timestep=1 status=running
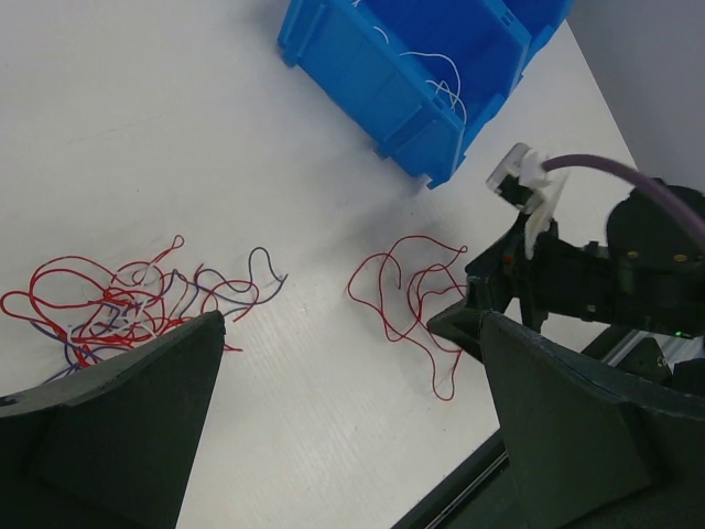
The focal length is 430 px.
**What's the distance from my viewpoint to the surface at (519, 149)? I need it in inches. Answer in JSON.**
{"answer_in": 12.3}

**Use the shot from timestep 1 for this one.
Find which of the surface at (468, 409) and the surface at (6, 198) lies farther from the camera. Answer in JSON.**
{"answer": "surface at (468, 409)"}

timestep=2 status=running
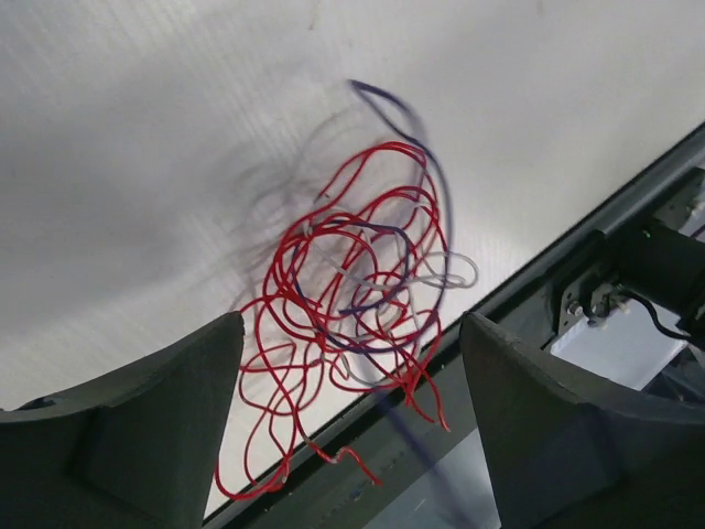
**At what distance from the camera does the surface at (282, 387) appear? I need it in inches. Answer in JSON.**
{"answer_in": 8.6}

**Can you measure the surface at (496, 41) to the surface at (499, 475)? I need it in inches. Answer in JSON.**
{"answer_in": 6.9}

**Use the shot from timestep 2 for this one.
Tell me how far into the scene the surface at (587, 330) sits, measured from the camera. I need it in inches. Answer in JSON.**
{"answer_in": 18.0}

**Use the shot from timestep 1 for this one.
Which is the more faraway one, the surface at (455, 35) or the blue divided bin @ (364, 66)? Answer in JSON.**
{"answer": "surface at (455, 35)"}

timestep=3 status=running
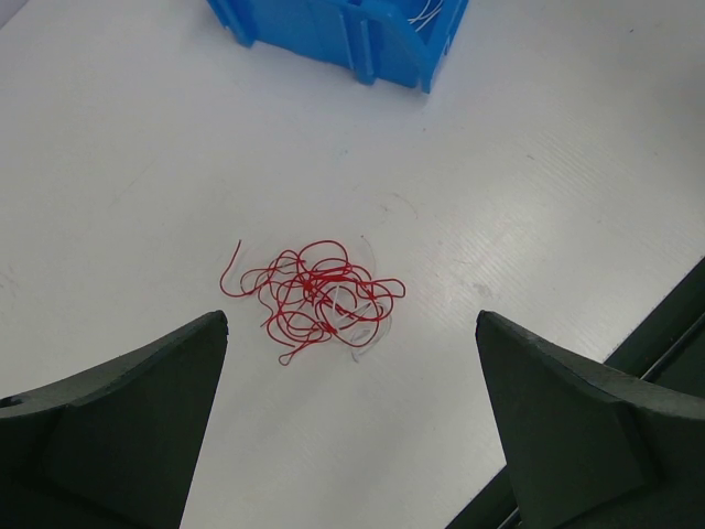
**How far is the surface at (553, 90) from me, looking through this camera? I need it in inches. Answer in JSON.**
{"answer_in": 15.8}

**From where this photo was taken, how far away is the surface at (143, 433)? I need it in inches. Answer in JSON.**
{"answer_in": 3.6}

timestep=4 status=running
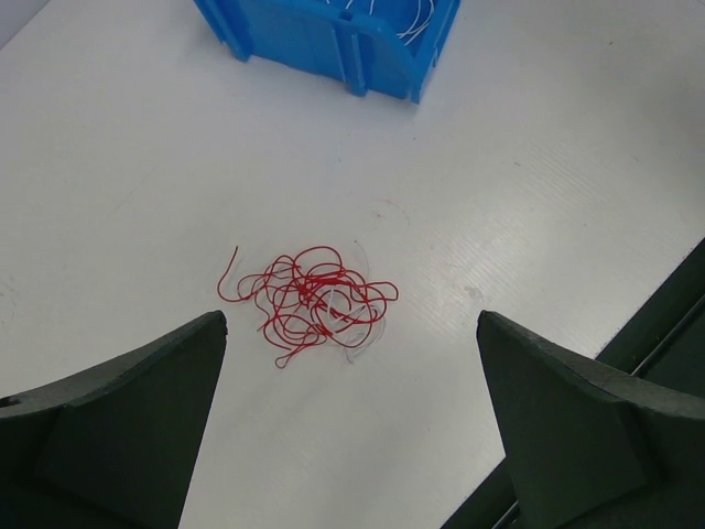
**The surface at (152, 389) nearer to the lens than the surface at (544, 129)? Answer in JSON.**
{"answer": true}

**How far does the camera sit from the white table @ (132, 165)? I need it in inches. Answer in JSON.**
{"answer_in": 18.0}

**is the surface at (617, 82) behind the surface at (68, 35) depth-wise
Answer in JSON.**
{"answer": false}

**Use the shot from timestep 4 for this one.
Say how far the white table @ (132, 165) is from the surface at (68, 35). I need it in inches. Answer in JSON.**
{"answer_in": 7.3}

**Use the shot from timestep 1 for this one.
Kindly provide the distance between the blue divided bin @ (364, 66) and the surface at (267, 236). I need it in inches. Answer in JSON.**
{"answer_in": 7.1}

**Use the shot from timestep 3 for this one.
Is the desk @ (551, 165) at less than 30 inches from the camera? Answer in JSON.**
{"answer": true}

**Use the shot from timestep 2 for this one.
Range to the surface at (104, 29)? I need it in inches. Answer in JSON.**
{"answer_in": 4.4}

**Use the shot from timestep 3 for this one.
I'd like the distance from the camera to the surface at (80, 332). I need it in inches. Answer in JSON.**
{"answer_in": 16.8}

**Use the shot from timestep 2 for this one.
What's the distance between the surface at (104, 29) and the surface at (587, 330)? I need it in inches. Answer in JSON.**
{"answer_in": 19.0}

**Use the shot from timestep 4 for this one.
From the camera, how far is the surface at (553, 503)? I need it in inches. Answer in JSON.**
{"answer_in": 3.7}

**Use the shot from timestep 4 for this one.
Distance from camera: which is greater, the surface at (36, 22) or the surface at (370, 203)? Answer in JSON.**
{"answer": "surface at (36, 22)"}

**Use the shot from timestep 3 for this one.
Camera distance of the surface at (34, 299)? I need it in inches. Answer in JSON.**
{"answer_in": 17.2}

